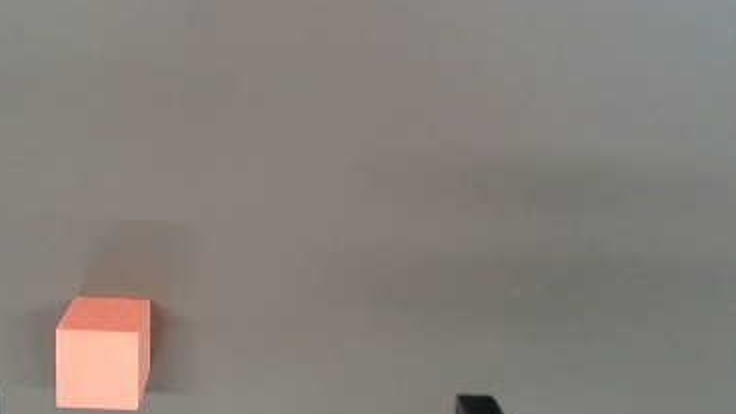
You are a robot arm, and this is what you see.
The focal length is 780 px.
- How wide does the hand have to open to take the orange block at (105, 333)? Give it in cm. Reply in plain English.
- In reality, the orange block at (105, 333) is 6.6 centimetres wide.
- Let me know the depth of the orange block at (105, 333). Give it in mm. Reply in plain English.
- The z-distance from the camera to the orange block at (105, 333) is 560 millimetres.
